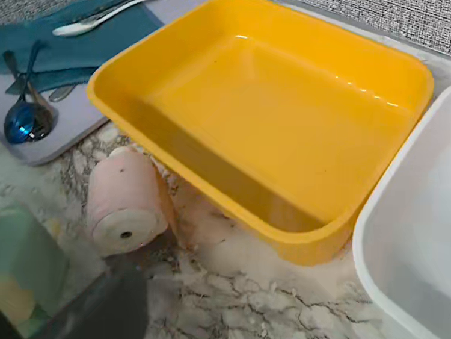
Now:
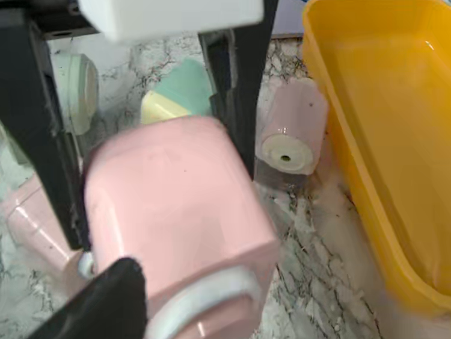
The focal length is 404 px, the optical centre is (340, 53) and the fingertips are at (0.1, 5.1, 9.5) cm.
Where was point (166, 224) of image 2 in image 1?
out of view
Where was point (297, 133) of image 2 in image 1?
[123, 205]
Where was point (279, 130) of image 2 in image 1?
[102, 215]
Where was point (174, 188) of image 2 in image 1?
out of view
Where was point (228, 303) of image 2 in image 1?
out of view
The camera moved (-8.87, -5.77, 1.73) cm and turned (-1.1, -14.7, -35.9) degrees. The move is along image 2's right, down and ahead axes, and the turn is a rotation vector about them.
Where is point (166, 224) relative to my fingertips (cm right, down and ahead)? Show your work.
In image 1: out of view, so can't triangulate
Depth by eye ≈ 12.7 cm
Right of the camera ≈ -5.5 cm
Down from the camera ≈ 5.0 cm
Offset = (right, down, depth) - fingertips = (-5.5, 5.0, 12.7) - (0.1, 5.1, 9.5) = (-5.6, -0.1, 3.2) cm
If I closed now, would that point be between the fingertips? no
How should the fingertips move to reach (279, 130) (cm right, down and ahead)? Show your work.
In image 1: (102, 215)
Lens distortion: small
With the camera's turn undone = (102, 215) rotated by (1.1, 14.7, 35.9) degrees = (182, 68)
Disparity in x = 182 - 279 = -97 px
Pixels from centre = 182 - 340 = -158 px
Depth = (focal length * move right - pixels from centre * move ahead) / disparity = (404 * (-8.87) - (-158) * 1.73) / (-97) = (-3583.48 - (-273.34)) / (-97) = -3310.14 / (-97) = 34.1 cm
Right of the camera ≈ -5.1 cm
Down from the camera ≈ 6.1 cm
Offset = (right, down, depth) - fingertips = (-5.1, 6.1, 34.1) - (0.1, 5.1, 9.5) = (-5.2, 1.0, 24.6) cm
If I closed now, would that point be between the fingertips? no
